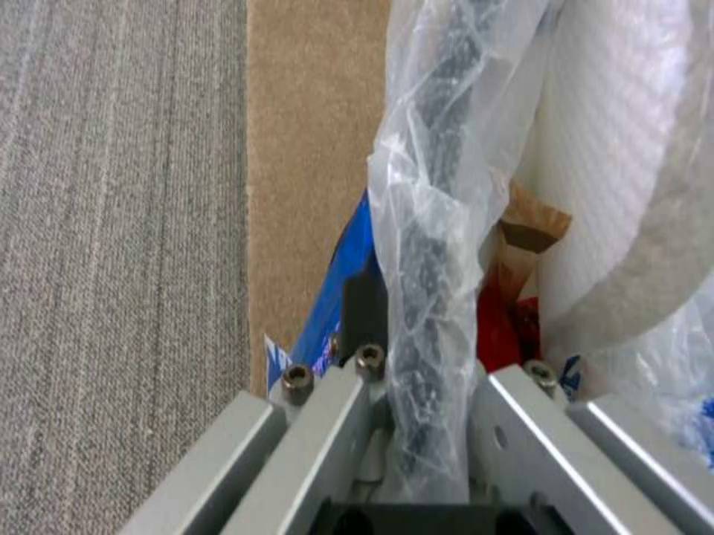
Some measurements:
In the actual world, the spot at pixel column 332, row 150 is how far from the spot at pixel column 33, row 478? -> about 41.6 centimeters
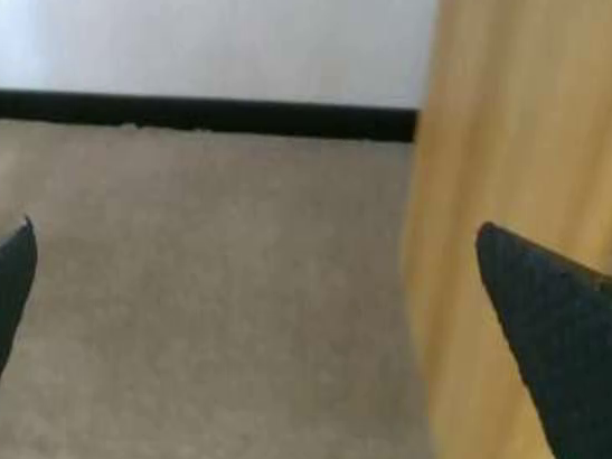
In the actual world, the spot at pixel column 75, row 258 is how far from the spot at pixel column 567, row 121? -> about 63.0 centimeters
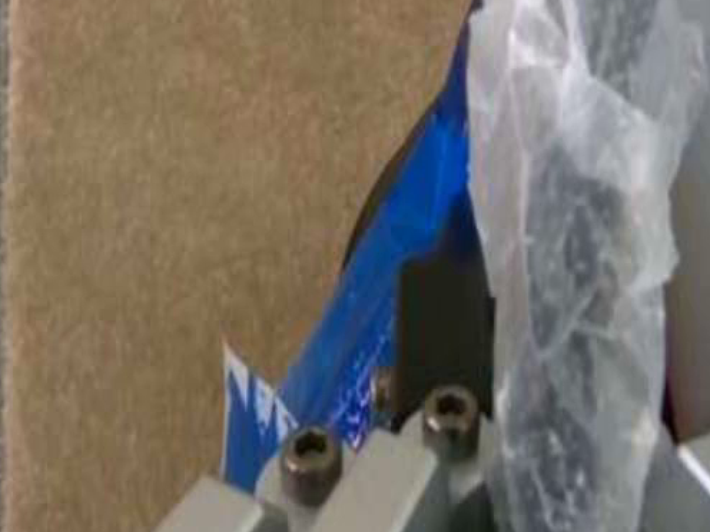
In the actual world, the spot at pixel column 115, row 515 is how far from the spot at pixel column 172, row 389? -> about 5.9 centimeters
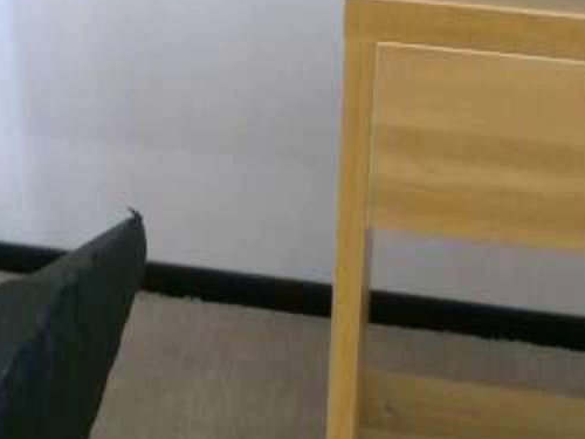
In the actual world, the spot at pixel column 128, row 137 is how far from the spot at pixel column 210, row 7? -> about 23.5 centimeters
